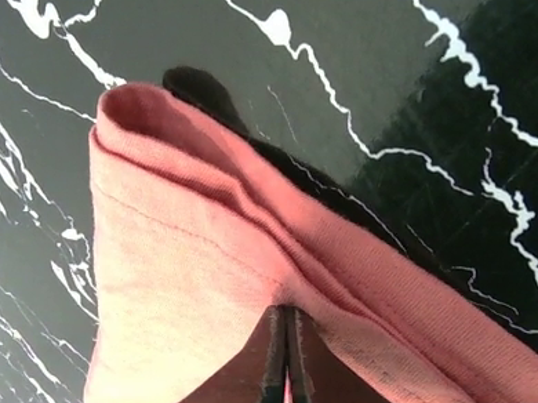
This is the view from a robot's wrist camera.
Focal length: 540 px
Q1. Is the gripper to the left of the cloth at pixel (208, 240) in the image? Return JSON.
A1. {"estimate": false}

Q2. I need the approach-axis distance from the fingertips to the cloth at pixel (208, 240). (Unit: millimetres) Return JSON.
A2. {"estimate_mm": 14}

